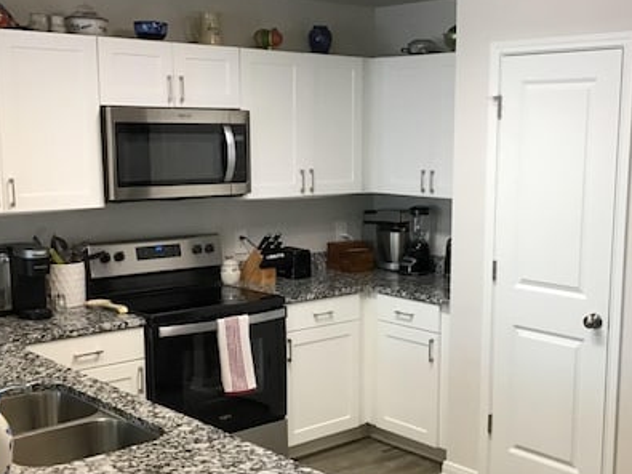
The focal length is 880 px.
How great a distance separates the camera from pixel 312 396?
14.5 feet

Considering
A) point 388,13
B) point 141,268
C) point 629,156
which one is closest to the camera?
point 629,156

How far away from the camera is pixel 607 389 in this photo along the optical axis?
351 cm

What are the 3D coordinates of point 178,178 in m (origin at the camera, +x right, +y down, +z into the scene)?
(-0.63, -0.27, 4.12)

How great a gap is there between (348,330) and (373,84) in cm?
135

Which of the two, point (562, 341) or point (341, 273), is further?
point (341, 273)

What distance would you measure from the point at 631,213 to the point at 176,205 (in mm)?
2267

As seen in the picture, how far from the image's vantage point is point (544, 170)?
3687 mm

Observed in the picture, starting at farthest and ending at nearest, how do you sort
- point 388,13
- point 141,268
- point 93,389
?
point 388,13 > point 141,268 > point 93,389

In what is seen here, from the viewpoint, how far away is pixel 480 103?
3937 millimetres

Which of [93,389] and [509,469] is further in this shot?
[509,469]

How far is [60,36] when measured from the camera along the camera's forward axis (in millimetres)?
3770

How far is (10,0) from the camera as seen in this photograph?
3957 mm

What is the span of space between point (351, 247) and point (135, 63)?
5.31ft

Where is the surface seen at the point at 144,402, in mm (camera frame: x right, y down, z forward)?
(-482, 468, 2495)

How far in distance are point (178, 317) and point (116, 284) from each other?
57cm

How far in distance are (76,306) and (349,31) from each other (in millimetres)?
2340

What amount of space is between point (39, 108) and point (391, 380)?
2152mm

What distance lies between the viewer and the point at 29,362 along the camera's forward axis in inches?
117

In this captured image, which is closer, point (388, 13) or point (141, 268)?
point (141, 268)

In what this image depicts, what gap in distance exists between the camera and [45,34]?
3.73 meters

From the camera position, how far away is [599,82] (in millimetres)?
3464

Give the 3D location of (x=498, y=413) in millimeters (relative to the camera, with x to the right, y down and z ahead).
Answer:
(837, 811, 3971)
